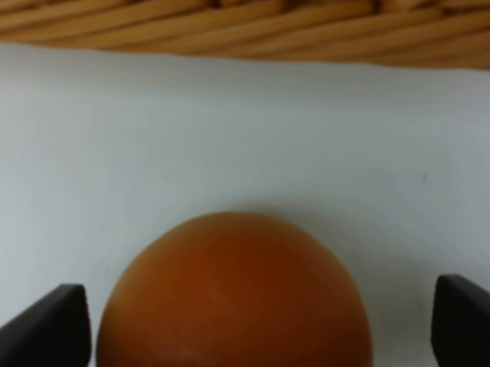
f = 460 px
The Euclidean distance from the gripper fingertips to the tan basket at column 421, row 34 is 0.074 metres.
